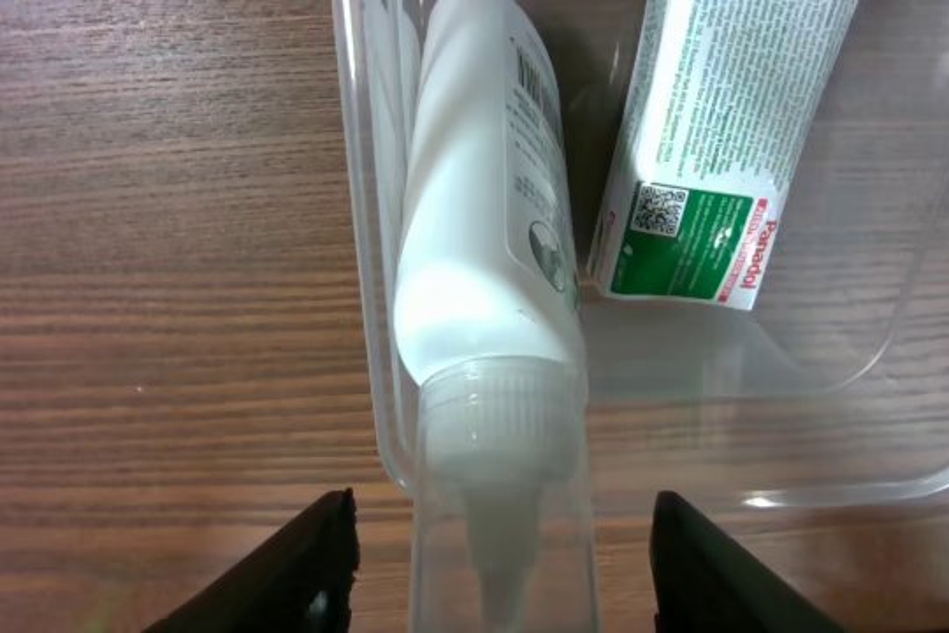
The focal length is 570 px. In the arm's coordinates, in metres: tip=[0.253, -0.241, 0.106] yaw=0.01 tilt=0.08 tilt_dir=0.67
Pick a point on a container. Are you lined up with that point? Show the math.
Container: at (832, 398)
Where the gripper would land: (502, 519)
Offset right in the image: about 0.141 m
Offset up in the image: about -0.052 m, after correcting for the viewing angle (in raw pixels, the point is above the landing spot)
Image right, in the arm's axes = (cos(yaw), sin(yaw)) = (cos(0.01), sin(0.01)) = (1.000, 0.010)
Image up, in the arm's axes = (-sin(yaw), cos(yaw)) = (-0.010, 1.000)
Move = offset right * image right + offset up * image up = 0.141 * (1.000, 0.010) + (-0.052) * (-0.010, 1.000) = (0.142, -0.051) m
Target = tip + move = (0.253, -0.241) + (0.142, -0.051) = (0.395, -0.292) m
Distance to move = sqrt(0.142^2 + (-0.051)^2) = 0.151 m
Lined up (within 0.02 m)? 0.151 >= 0.02, so no
